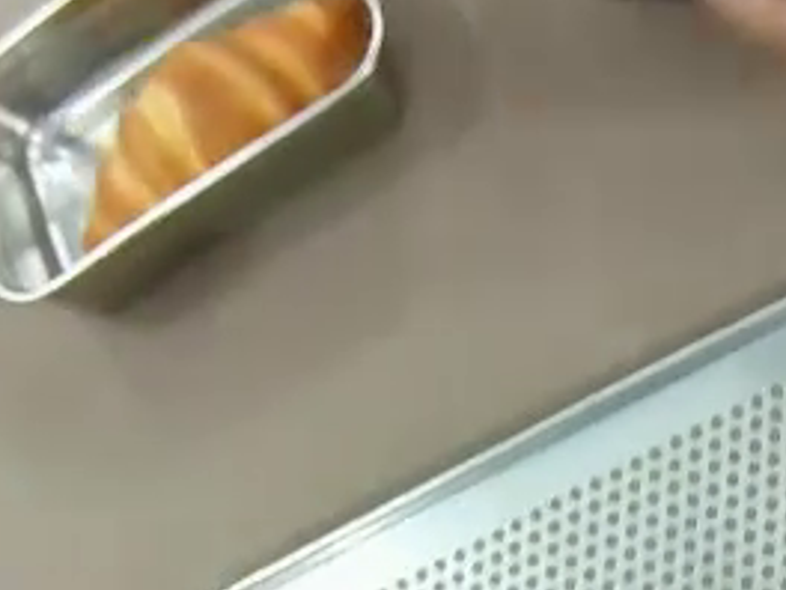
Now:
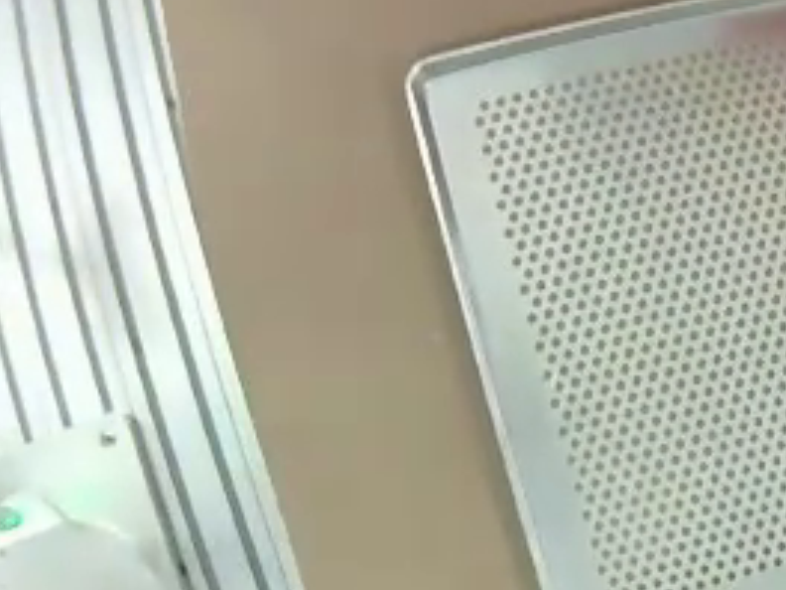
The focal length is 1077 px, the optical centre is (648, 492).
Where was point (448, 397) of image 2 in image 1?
out of view
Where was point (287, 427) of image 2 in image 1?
out of view
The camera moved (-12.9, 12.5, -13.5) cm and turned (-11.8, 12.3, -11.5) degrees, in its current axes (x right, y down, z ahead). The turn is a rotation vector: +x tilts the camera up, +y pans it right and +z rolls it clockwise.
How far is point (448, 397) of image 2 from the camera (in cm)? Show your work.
Match in image 1: out of view, so can't triangulate
Depth ≈ 50.4 cm
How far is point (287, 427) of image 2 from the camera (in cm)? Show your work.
Match in image 1: out of view, so can't triangulate
Depth ≈ 49.5 cm
